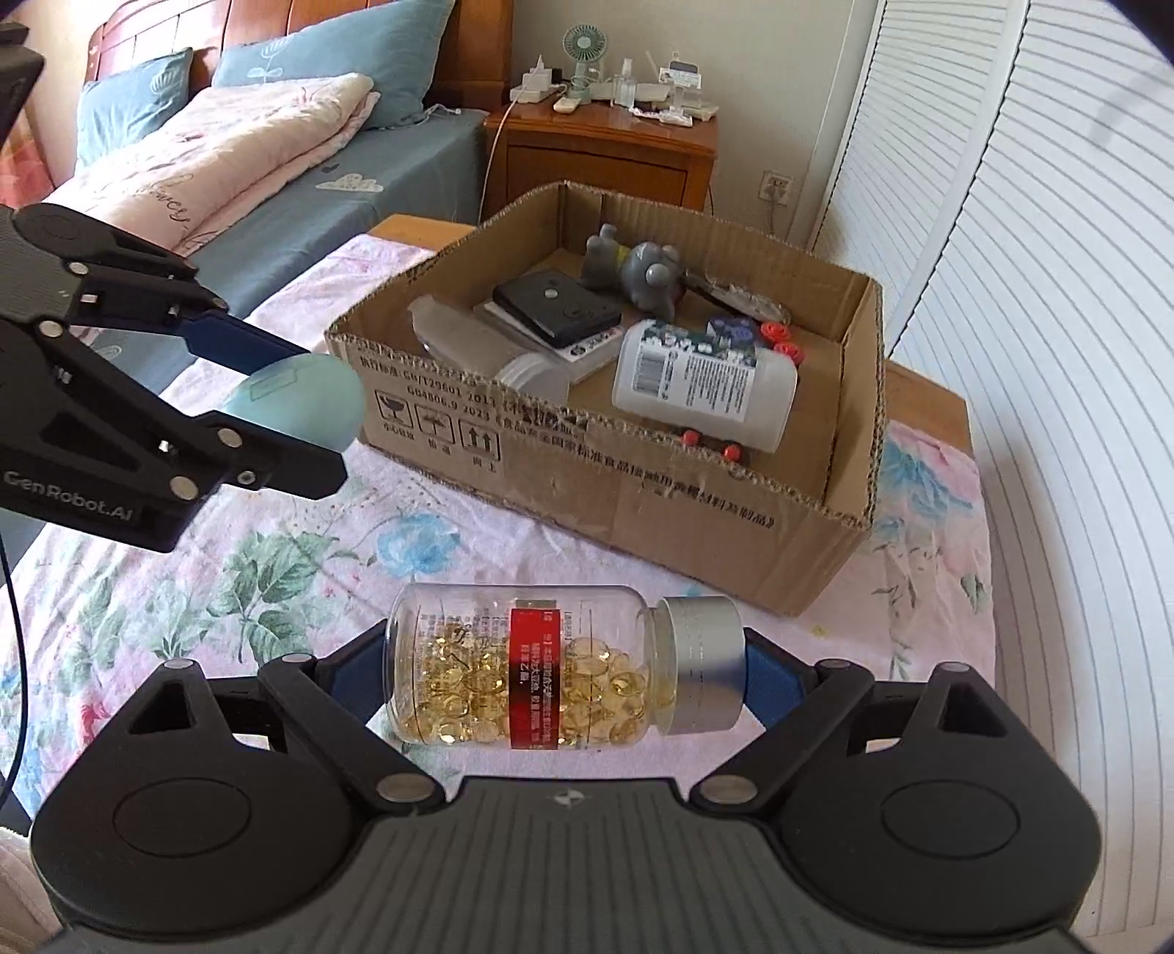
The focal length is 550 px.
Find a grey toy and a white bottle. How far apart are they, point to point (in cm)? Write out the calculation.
Grey toy: pixel (639, 268), depth ~ 33.6 cm
White bottle: pixel (705, 386), depth ~ 23.8 cm
Gap across the image ~ 10.3 cm
Depth gap = 33.6 - 23.8 = 9.8 cm
Straight-line distance = sqrt(gap across the image**2 + depth gap**2) = sqrt(10.3**2 + 9.8**2) = 14.2 cm
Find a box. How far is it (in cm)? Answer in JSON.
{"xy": [610, 470], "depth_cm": 21.5}
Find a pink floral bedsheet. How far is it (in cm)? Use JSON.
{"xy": [243, 588], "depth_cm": 23.4}
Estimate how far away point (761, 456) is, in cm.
27.8
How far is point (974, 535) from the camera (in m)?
0.28
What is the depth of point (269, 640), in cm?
22.0
